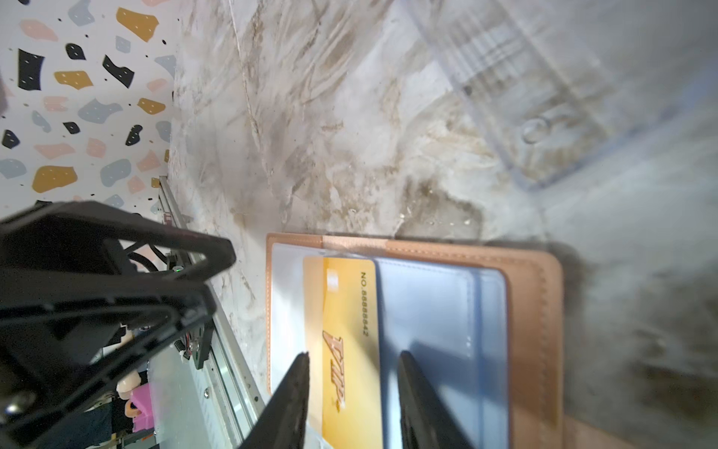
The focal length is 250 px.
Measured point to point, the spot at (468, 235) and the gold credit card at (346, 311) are 6 centimeters apart.
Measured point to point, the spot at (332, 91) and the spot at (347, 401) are 15 centimeters apart.
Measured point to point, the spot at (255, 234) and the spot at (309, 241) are 8 centimeters apart.
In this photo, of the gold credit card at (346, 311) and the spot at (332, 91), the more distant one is the spot at (332, 91).
